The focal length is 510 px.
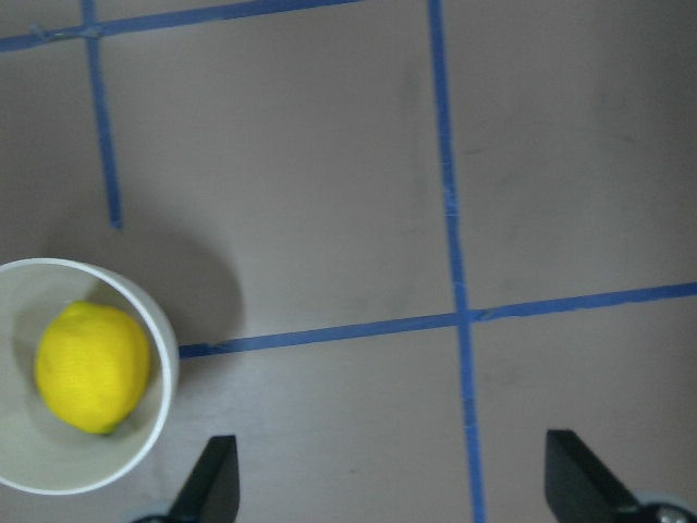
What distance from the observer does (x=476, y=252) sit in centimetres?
36.9

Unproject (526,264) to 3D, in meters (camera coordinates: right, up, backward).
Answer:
(0.128, -0.002, -0.370)

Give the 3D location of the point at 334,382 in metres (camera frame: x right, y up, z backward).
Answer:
(-0.012, -0.091, -0.381)

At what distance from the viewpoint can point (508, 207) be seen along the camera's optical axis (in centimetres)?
36.5

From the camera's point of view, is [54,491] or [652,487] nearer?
[54,491]

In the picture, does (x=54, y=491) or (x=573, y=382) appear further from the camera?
(x=573, y=382)

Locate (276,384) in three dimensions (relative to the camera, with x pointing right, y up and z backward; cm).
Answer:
(-5.6, -9.2, -38.1)

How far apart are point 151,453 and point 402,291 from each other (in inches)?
9.08

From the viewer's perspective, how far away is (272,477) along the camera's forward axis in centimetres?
39.0

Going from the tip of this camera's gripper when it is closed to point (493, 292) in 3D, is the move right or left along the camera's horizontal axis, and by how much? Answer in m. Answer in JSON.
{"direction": "right", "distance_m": 0.093}

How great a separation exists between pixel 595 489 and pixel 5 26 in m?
0.443

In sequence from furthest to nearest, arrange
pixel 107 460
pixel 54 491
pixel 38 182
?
1. pixel 38 182
2. pixel 107 460
3. pixel 54 491

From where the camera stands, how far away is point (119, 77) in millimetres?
359

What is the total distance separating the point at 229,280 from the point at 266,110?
12.6cm

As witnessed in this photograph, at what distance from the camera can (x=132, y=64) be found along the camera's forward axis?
0.358 metres

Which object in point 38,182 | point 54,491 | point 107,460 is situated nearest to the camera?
point 54,491

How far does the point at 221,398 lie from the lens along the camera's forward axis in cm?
38.4

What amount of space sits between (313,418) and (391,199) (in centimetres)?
17.5

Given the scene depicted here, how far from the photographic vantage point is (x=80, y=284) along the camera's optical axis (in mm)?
365

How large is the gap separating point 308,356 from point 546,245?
19.2cm

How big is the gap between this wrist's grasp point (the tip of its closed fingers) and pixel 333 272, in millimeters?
219

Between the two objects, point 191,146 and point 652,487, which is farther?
point 652,487

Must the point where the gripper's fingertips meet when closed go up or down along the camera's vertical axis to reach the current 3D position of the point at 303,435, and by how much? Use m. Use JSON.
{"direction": "down", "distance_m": 0.075}

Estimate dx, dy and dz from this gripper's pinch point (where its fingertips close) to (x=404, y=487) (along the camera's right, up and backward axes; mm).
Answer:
(30, -116, -229)

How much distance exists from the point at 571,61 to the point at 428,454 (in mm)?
304

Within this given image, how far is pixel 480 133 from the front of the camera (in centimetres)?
36.0

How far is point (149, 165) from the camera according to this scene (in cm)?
36.5
